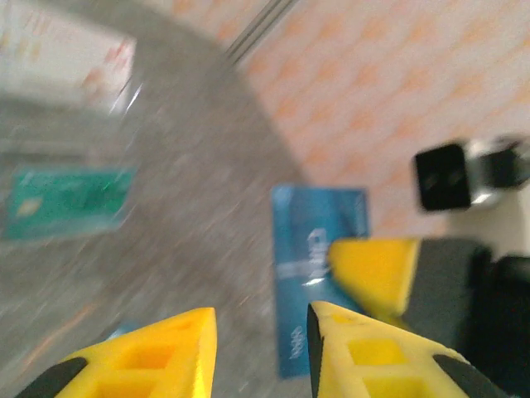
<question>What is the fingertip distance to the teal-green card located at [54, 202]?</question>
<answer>~200 millimetres</answer>
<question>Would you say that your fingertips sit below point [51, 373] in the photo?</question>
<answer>no</answer>
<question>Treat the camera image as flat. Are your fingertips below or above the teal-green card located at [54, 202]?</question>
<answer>below</answer>
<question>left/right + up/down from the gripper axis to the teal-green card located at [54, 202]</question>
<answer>left 148 millimetres / down 28 millimetres</answer>
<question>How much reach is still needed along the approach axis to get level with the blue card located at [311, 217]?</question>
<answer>~67 millimetres</answer>
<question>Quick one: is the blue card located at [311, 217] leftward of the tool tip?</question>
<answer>no</answer>
